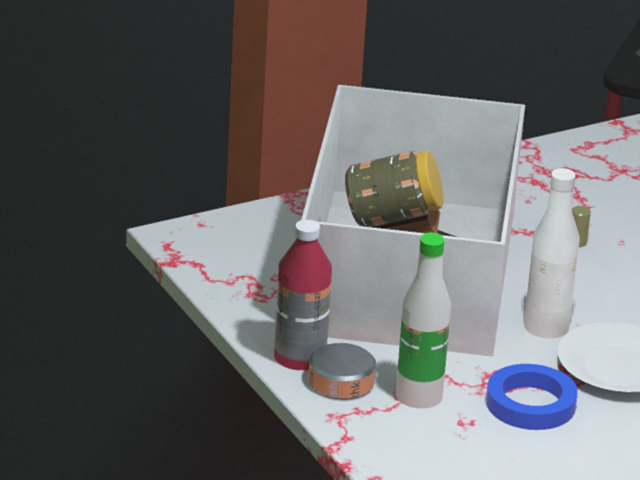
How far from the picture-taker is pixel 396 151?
395.4 centimetres

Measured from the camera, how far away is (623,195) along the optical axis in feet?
13.245

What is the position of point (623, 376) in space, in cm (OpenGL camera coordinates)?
(39.0, -17.5, -362.8)

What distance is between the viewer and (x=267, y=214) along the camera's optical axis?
3939 millimetres

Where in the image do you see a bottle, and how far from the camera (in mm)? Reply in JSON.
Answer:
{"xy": [424, 330], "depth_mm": 3488}

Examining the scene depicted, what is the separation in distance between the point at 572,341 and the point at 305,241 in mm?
395

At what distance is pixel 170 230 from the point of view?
12.757 ft

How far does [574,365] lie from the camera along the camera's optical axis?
3.629 m

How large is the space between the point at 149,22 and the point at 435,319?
10.319 feet

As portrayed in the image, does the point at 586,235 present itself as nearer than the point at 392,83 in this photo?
Yes

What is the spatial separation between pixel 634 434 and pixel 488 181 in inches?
22.23

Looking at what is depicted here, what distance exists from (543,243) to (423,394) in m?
0.266

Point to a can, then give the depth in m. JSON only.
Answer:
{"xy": [342, 371], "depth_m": 3.548}

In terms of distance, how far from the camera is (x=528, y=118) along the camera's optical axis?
6.219 meters

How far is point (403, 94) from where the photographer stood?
3.906 meters

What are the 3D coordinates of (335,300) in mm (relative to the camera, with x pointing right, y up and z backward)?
(20, -78, -3647)

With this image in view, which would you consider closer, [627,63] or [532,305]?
[532,305]

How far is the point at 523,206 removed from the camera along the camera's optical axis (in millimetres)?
3995
